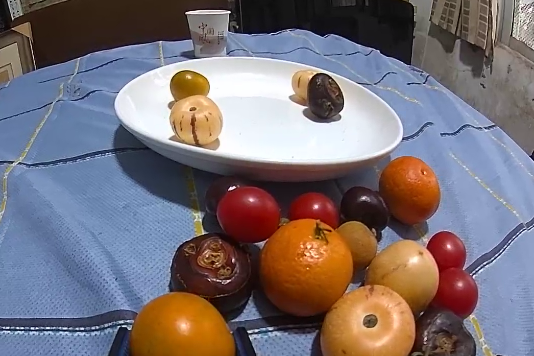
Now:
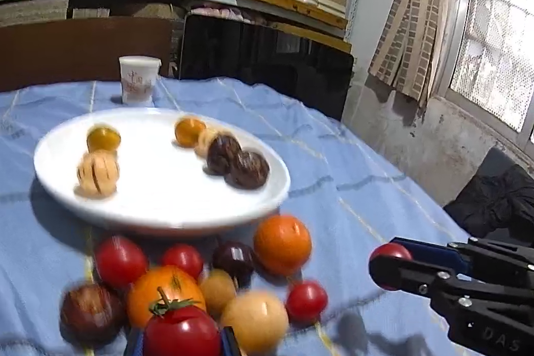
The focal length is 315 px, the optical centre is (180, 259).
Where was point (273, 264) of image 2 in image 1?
[405, 212]
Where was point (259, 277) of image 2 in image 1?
[389, 229]
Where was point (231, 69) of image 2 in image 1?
[292, 24]
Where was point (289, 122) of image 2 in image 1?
[373, 70]
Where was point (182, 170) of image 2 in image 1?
[282, 115]
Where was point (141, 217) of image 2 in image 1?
[262, 159]
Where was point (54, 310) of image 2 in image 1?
[163, 278]
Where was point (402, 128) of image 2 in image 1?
[472, 78]
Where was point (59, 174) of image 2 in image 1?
[150, 123]
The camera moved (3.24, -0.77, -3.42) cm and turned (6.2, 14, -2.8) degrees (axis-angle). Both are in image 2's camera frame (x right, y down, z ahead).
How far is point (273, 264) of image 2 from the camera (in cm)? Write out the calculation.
Match in image 1: (405, 212)
Lens distortion: too large to triangulate
Depth by eye: about 23.0 cm
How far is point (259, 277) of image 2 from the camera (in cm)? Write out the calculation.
Match in image 1: (389, 229)
Lens distortion: too large to triangulate
Depth by eye: about 23.9 cm
